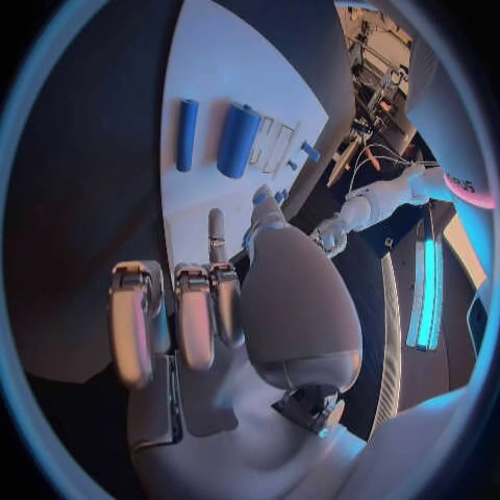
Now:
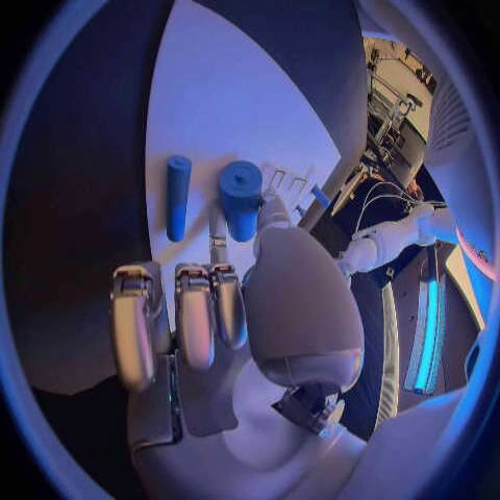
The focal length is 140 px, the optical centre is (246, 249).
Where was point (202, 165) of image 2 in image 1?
[206, 107]
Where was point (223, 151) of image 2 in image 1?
[222, 98]
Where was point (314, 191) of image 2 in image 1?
[304, 147]
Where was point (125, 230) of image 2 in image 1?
[141, 162]
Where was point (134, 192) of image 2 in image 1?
[152, 127]
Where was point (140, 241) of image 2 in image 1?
[152, 175]
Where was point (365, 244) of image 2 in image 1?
[358, 202]
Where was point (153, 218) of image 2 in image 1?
[166, 150]
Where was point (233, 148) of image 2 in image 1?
[230, 96]
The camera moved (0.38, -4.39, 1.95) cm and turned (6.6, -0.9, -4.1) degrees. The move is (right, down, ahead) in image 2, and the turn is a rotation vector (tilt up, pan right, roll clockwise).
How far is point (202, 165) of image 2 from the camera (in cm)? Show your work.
In image 1: (206, 107)
Lens distortion: too large to triangulate
Depth by eye ≈ 9.0 cm
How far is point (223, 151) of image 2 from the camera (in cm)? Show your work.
In image 1: (222, 98)
Lens distortion: too large to triangulate
Depth by eye ≈ 9.3 cm
